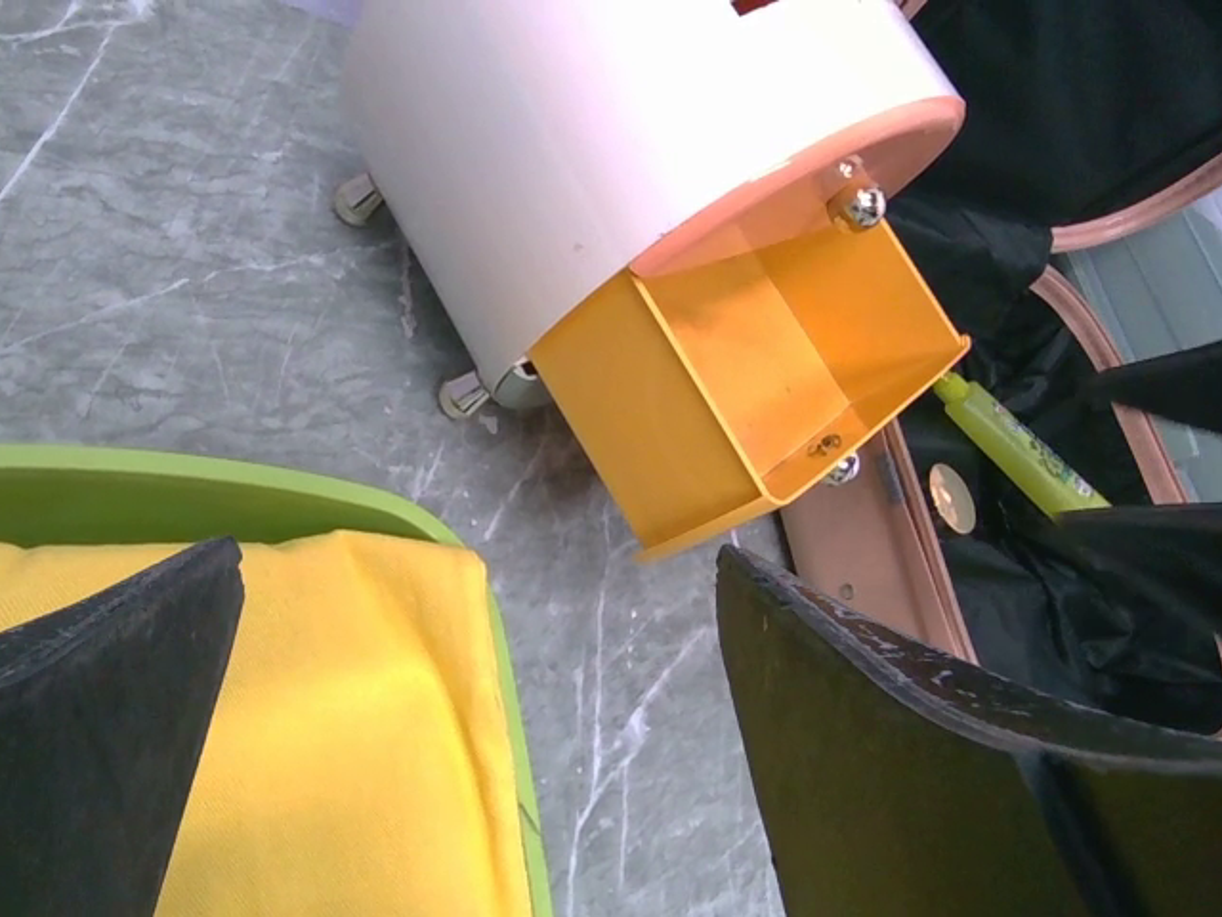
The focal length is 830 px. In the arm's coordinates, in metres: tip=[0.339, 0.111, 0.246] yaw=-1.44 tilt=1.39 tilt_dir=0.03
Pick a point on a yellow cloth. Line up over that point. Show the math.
Yellow cloth: at (350, 820)
Going straight down, the gripper lands at: (251, 703)
Error right in the picture ≈ 0.037 m
Error up in the picture ≈ -0.033 m
Picture right, in the arm's axes = (cos(yaw), sin(yaw)) = (cos(-1.44), sin(-1.44)) = (0.130, -0.991)
Picture up, in the arm's axes = (-sin(yaw), cos(yaw)) = (0.991, 0.130)
Move = error right × picture right + error up × picture up = 0.037 × (0.130, -0.991) + (-0.033) × (0.991, 0.130) = (-0.028, -0.041) m
Goal = tip + move = (0.339, 0.111) + (-0.028, -0.041) = (0.311, 0.070) m
Length of the move = √((-0.028)² + (-0.041)²) = 0.050 m
Already lined up (within 0.02 m)? 0.050 ≥ 0.02, so no
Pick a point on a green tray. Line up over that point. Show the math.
Green tray: at (18, 495)
Going straight down, the gripper lands at: (251, 703)
Error right in the picture ≈ -0.082 m
Error up in the picture ≈ 0.057 m
Picture right, in the arm's axes = (cos(yaw), sin(yaw)) = (cos(-1.44), sin(-1.44)) = (0.130, -0.991)
Picture up, in the arm's axes = (-sin(yaw), cos(yaw)) = (0.991, 0.130)
Move = error right × picture right + error up × picture up = -0.082 × (0.130, -0.991) + 0.057 × (0.991, 0.130) = (0.046, 0.089) m
Goal = tip + move = (0.339, 0.111) + (0.046, 0.089) = (0.385, 0.200) m
Length of the move = √(0.046² + 0.089²) = 0.100 m
Already lined up (within 0.02 m)? 0.100 ≥ 0.02, so no
